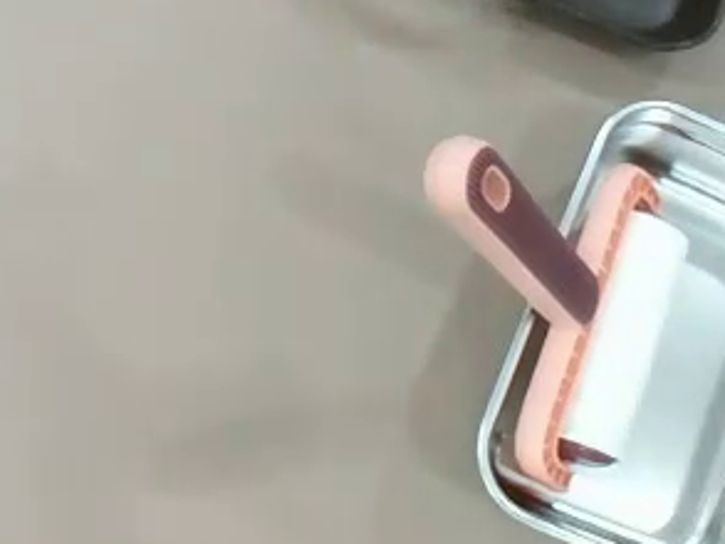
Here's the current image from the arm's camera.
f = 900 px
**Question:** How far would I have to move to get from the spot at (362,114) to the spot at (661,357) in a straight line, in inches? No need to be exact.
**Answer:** Just about 7 in.

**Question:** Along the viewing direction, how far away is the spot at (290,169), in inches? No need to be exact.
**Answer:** The spot at (290,169) sits about 16 in away.

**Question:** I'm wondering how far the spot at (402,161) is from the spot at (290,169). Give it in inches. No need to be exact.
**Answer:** They're about 2 in apart.

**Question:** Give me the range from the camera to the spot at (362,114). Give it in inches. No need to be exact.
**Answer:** About 16 in from the camera.

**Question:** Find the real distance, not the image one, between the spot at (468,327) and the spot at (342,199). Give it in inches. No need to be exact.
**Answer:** They're about 3 in apart.

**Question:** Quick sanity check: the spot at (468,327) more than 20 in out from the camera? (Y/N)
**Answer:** N

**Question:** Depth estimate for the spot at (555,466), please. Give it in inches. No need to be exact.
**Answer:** Somewhere near 13 in.

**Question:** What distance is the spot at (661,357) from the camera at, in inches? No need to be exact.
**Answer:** The camera is 15 in from the spot at (661,357).

